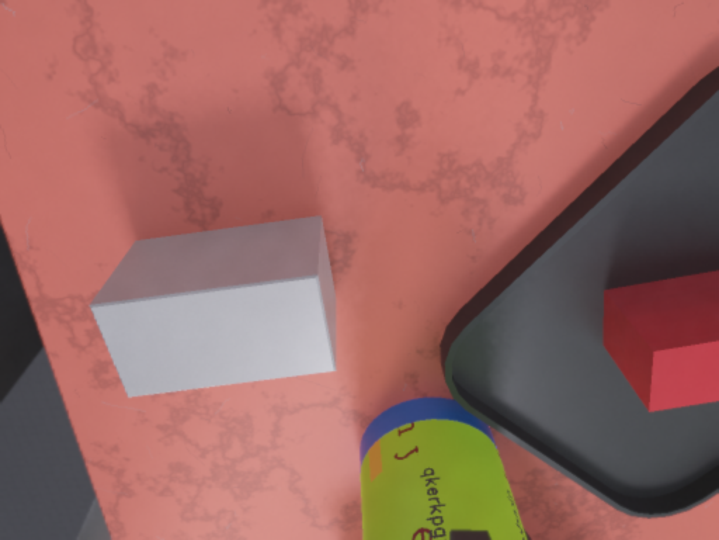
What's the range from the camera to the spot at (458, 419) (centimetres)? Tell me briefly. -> Maybe 26.0 centimetres.
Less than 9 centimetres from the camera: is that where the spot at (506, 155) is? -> No.
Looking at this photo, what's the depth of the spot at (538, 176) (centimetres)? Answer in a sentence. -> It's about 22.1 centimetres away.
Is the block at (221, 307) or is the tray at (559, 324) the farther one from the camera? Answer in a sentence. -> The tray is further away.
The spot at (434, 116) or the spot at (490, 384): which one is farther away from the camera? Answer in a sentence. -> The farther one is the spot at (490, 384).
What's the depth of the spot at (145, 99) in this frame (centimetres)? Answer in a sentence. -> The depth is 20.2 centimetres.
